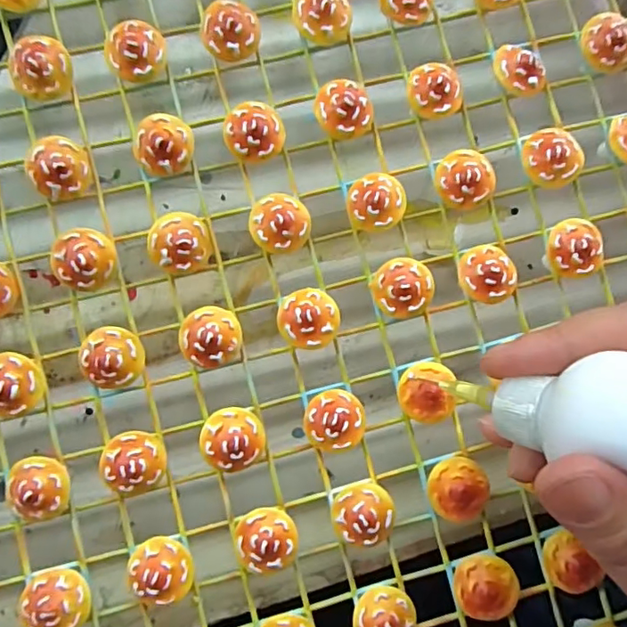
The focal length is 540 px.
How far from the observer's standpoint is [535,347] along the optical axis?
13.9cm

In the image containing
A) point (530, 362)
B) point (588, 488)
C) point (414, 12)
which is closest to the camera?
point (588, 488)

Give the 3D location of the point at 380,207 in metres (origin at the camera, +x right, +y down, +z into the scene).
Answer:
(0.022, -0.035, 0.177)

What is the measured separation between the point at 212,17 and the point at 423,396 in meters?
0.142

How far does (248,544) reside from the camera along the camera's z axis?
168 millimetres

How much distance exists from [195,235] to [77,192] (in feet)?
0.137

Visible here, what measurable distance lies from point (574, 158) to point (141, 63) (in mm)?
147

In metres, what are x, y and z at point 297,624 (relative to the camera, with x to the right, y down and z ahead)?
(-0.005, 0.095, 0.165)

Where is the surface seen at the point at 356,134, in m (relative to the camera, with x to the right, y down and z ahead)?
(0.015, -0.061, 0.183)

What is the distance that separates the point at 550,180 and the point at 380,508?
0.123 metres

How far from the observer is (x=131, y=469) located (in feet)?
0.539

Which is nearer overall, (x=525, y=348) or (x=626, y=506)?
(x=626, y=506)

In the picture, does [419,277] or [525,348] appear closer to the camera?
[525,348]

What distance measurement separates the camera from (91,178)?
0.588ft

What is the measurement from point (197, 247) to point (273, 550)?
0.098 metres

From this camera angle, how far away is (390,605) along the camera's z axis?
16.8 cm

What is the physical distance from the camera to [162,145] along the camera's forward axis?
0.173 meters

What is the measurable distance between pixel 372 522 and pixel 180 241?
0.350ft

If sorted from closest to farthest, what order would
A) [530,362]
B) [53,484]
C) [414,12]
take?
[530,362]
[53,484]
[414,12]

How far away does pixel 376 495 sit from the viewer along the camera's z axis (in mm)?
171

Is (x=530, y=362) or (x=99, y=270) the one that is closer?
(x=530, y=362)

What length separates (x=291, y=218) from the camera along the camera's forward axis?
175 mm

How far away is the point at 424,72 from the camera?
18.4 cm
